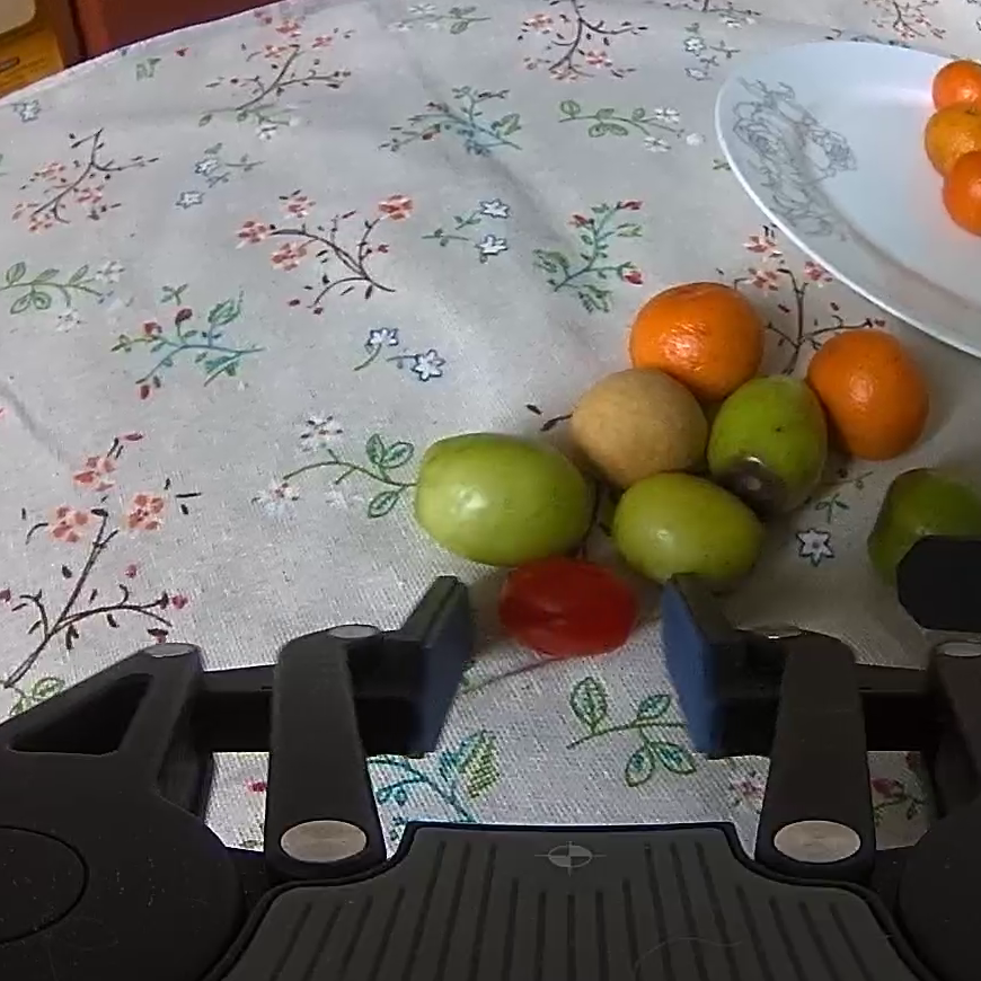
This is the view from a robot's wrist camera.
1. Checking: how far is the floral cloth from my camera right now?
approximately 20.5 centimetres
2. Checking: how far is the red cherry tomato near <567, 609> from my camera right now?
approximately 15.8 centimetres
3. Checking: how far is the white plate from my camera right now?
approximately 30.1 centimetres
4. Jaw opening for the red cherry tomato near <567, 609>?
approximately 2.7 centimetres
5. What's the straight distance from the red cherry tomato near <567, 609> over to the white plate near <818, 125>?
approximately 22.4 centimetres
